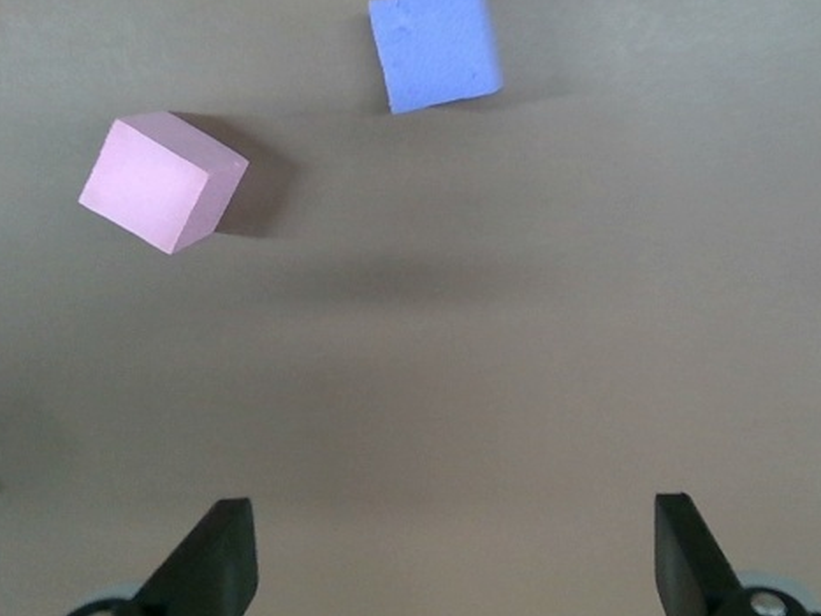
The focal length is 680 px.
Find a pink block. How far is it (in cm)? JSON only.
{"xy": [164, 182], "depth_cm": 39.8}
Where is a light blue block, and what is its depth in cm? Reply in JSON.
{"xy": [436, 46], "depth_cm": 36.7}
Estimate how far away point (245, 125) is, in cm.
44.8
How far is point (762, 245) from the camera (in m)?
0.45
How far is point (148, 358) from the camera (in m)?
0.50
